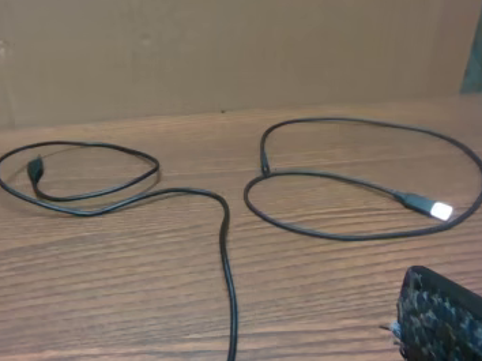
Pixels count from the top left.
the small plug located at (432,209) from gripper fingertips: 15.4in
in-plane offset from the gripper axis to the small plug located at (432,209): right by 8.9in and down by 6.6in
